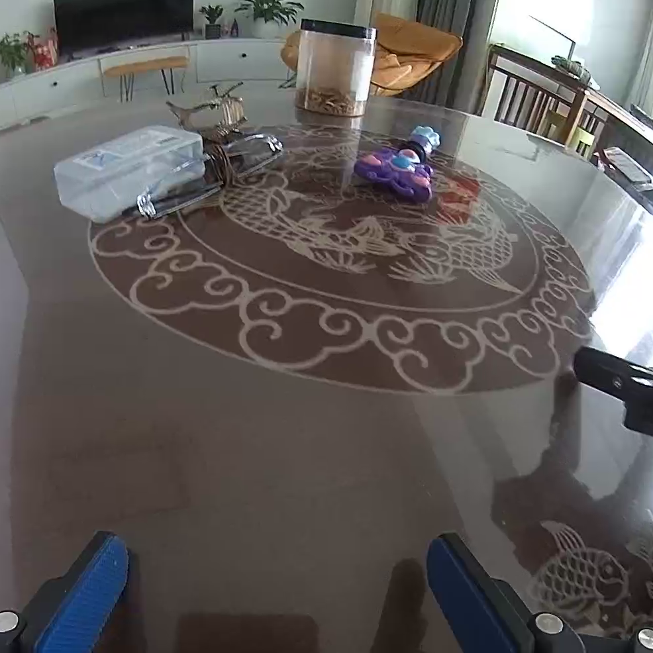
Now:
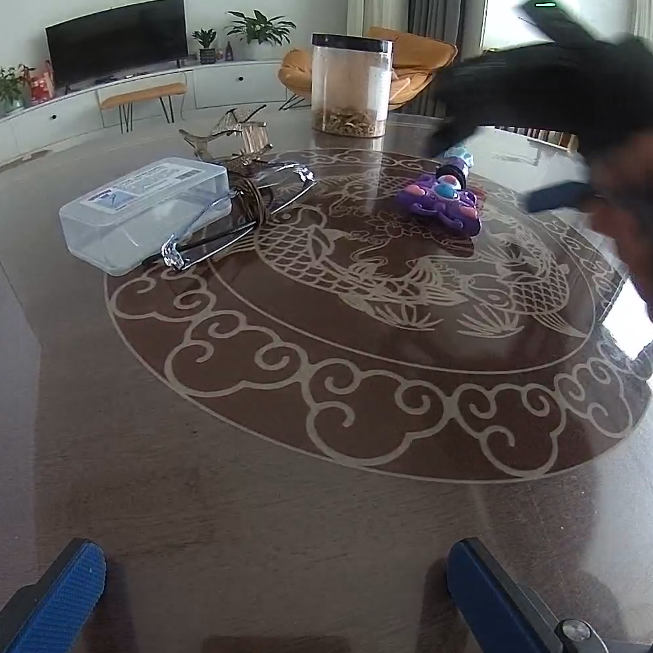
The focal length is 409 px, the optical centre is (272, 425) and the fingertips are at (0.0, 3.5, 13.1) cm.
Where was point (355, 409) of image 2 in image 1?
[283, 326]
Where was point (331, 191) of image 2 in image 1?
[298, 159]
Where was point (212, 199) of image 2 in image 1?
[187, 162]
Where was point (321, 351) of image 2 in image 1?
[261, 283]
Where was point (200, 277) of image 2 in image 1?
[169, 225]
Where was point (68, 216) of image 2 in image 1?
[62, 172]
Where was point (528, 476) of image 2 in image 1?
[438, 392]
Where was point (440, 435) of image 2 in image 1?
[357, 352]
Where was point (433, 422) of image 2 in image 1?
[351, 341]
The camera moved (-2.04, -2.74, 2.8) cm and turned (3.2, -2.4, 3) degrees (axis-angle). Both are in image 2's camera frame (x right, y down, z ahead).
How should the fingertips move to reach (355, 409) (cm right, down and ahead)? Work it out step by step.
Same point in image 1: (283, 326)
Lens distortion: small
Corrected for the turn = (283, 326) rotated by (-3.2, 2.4, -3) degrees = (295, 349)
Disparity in x = 295 − 355 = -60 px
Pixels from centre = 295 − 272 = 23 px
Depth = (focal length × move right − pixels from centre × move ahead) ÷ disparity = (409 × (-2.04) − 23 × 2.8) ÷ (-60) = (-834.36 − 64.4) ÷ (-60) = -898.76 ÷ (-60) = 15.0 cm
Right of the camera = (x − centre x) × depth ÷ focal length = (355 − 272) × 15.0 ÷ 409 = 3.0 cm
Down from the camera = (y − centre y) × depth ÷ focal length = (409 − 425) × 15.0 ÷ 409 = -0.6 cm
Offset = (right, down, depth) − fingertips = (3.0, -0.6, 15.0) − (0.0, 3.5, 13.1) = (3.0, -4.1, 1.9) cm
Would the fingertips close on that exact spot? no
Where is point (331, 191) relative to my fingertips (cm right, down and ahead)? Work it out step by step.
Same point in image 1: (298, 159)
Lens distortion: too large to triangulate
Depth by eye ≈ 25.7 cm
Right of the camera ≈ 4.2 cm
Down from the camera ≈ -16.8 cm
Offset = (right, down, depth) − fingertips = (4.2, -16.8, 25.7) − (0.0, 3.5, 13.1) = (4.2, -20.3, 12.6) cm
Would the fingertips close on that exact spot? no
